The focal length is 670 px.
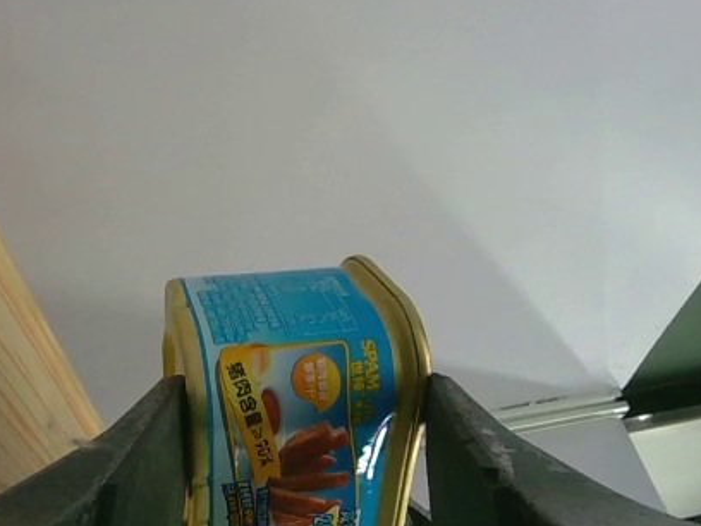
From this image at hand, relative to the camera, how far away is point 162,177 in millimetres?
453

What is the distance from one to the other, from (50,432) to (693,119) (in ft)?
1.712

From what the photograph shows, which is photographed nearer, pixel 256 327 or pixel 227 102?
pixel 256 327

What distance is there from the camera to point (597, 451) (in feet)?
2.979

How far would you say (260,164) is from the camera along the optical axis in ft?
1.530

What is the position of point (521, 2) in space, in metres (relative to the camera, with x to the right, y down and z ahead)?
(0.105, -0.160, 0.428)

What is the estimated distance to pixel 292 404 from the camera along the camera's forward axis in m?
0.138

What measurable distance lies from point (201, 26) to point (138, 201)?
136 millimetres

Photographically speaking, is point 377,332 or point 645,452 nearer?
point 377,332

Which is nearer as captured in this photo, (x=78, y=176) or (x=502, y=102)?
(x=78, y=176)

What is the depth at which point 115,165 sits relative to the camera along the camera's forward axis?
0.436m

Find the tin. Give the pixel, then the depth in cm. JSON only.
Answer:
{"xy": [294, 464], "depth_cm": 14.2}

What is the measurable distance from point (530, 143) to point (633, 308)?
0.347 meters

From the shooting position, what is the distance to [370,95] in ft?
1.473

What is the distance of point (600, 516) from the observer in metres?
0.076

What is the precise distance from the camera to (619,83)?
19.73 inches

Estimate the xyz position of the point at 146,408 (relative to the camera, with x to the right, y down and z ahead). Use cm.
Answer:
(-3.7, 2.6, 11.9)

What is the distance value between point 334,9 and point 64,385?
25.9 cm
